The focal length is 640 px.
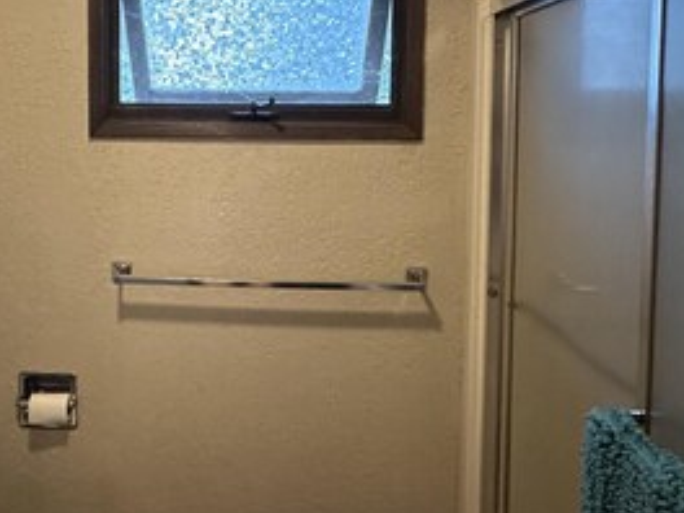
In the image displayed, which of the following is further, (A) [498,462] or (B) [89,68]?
(A) [498,462]

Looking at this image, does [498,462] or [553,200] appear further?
[498,462]

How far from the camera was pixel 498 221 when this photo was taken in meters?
1.55

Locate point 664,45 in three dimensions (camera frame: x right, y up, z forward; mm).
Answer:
(445, 311, 980)

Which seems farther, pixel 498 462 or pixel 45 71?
pixel 498 462

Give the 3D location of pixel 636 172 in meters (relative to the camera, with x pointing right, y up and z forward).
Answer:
(0.44, 0.14, 1.09)

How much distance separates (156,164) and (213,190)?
0.15 m

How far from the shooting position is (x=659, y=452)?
97 centimetres

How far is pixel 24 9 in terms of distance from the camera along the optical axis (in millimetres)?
1350

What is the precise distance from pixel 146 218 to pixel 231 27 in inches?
20.6

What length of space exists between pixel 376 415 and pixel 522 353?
38 centimetres

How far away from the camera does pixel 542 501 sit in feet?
4.83

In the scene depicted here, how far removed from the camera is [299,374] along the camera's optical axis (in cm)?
164

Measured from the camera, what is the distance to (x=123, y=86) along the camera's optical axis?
4.86ft

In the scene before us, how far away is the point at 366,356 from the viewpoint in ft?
5.41

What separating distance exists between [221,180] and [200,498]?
796mm

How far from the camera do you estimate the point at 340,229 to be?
158cm

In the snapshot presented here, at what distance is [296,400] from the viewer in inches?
64.9

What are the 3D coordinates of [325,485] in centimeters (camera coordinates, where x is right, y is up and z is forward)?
(-7, -54, 170)

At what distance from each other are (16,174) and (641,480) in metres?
1.34

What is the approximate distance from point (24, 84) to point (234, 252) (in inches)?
25.9
